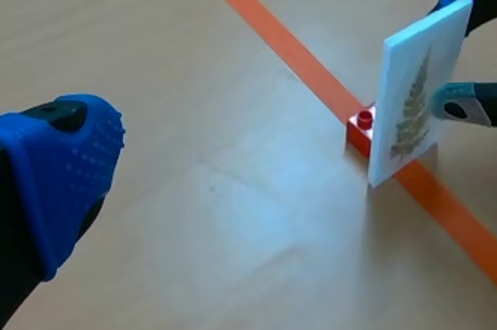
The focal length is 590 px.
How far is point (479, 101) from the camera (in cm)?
29.1
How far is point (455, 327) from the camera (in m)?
0.298
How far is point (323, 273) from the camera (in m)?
0.313
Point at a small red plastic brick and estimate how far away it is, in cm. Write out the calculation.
Pixel: (355, 143)
Edge pixels: (358, 150), (362, 109)
Span in the image = √((362 − 358)² + (150 − 109)²) = 41 px
Real span ≈ 2.5 cm
Distance from the camera = focal length × real span / span in the image = 590 × 2.5 / 41 = 36.0 cm
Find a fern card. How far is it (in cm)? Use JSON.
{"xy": [422, 53], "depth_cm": 27.8}
